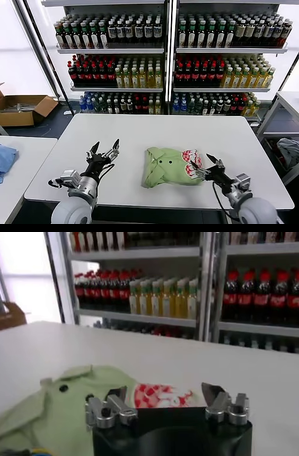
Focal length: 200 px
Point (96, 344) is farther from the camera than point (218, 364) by 0.158 meters.
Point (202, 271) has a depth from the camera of 0.904 meters.
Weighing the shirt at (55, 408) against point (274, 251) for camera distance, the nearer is the shirt at (55, 408).
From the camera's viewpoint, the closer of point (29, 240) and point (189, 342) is point (189, 342).
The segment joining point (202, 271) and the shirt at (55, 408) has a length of 0.812 meters.
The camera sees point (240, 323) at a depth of 0.981 meters.
